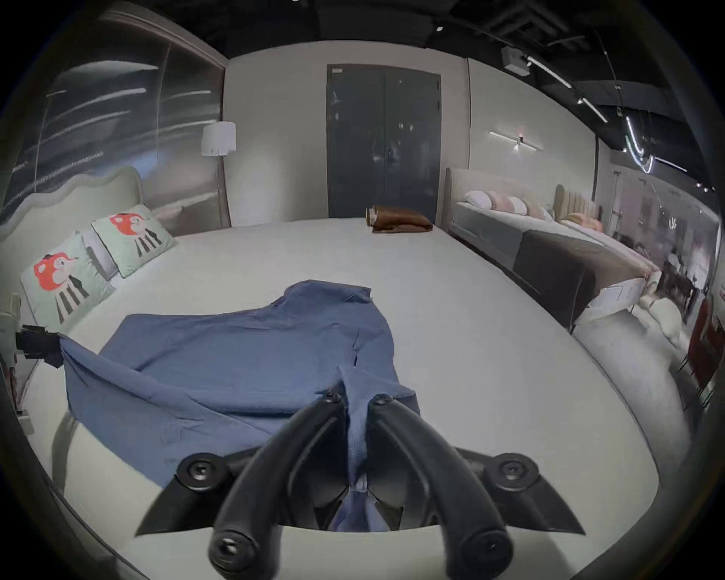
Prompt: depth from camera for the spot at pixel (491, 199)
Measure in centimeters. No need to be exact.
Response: 212 cm

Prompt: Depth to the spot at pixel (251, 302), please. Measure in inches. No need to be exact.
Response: 16 in

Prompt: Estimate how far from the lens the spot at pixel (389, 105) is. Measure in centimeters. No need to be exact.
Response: 199 cm

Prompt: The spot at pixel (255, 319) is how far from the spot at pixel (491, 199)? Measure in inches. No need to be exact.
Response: 107 in

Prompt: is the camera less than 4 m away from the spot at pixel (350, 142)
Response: yes

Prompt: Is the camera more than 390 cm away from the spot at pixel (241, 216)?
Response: no

